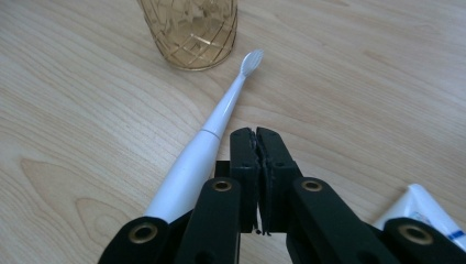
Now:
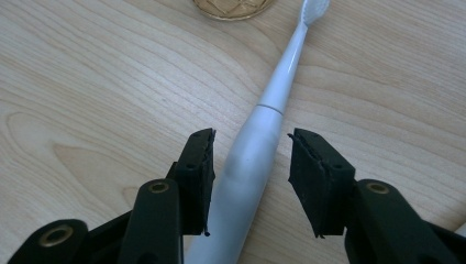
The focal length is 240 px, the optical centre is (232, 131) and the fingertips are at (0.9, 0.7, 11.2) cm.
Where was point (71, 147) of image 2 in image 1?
[37, 162]
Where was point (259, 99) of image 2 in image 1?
[203, 126]
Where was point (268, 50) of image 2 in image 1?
[217, 93]
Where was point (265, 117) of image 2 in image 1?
[205, 139]
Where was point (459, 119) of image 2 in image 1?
[362, 151]
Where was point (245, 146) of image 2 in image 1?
[185, 160]
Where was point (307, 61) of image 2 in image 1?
[246, 102]
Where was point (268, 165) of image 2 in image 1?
[203, 175]
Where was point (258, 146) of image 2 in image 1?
[196, 160]
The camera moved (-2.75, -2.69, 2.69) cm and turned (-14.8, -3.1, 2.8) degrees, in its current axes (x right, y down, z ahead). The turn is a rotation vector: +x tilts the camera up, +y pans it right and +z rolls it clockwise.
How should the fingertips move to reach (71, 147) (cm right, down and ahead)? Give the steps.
Match in image 1: (37, 162)
Lens distortion: small
Corrected for the turn = (37, 162) rotated by (14.8, 3.1, -2.8) degrees = (59, 108)
Disparity in y = 108 − 147 = -39 px
Pixels from centre = 108 − 131 = -23 px
Depth = (focal length × move down − pixels from centre × move ahead) ÷ disparity = (240 × (-2.69) − (-23) × 2.69) ÷ (-39) = (-645.6 − (-61.87)) ÷ (-39) = -583.73 ÷ (-39) = 15.0 cm
Right of the camera = (x − centre x) × depth ÷ focal length = (71 − 232) × 15.0 ÷ 240 = -10.1 cm
Down from the camera = (y − centre y) × depth ÷ focal length = (147 − 131) × 15.0 ÷ 240 = 1.0 cm
From the fingertips = (right, down, depth) − fingertips = (-10.1, 1.0, 15.0) − (0.9, 0.7, 11.2) = (-11.0, 0.3, 3.8) cm
If I closed now, would that point be between the fingertips? no
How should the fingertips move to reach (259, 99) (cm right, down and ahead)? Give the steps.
Match in image 1: (203, 126)
Lens distortion: small
Corrected for the turn = (203, 126) rotated by (14.8, 3.1, -2.8) degrees = (214, 64)
Disparity in x = 214 − 259 = -45 px
Pixels from centre = 214 − 232 = -18 px
Depth = (focal length × move right − pixels from centre × move ahead) ÷ disparity = (240 × (-2.75) − (-18) × 2.69) ÷ (-45) = (-660 − (-48.42)) ÷ (-45) = -611.58 ÷ (-45) = 13.6 cm
Right of the camera = (x − centre x) × depth ÷ focal length = (259 − 232) × 13.6 ÷ 240 = 1.5 cm
Down from the camera = (y − centre y) × depth ÷ focal length = (99 − 131) × 13.6 ÷ 240 = -1.8 cm
From the fingertips = (right, down, depth) − fingertips = (1.5, -1.8, 13.6) − (0.9, 0.7, 11.2) = (0.6, -2.5, 2.4) cm
If I closed now, would that point be between the fingertips? no
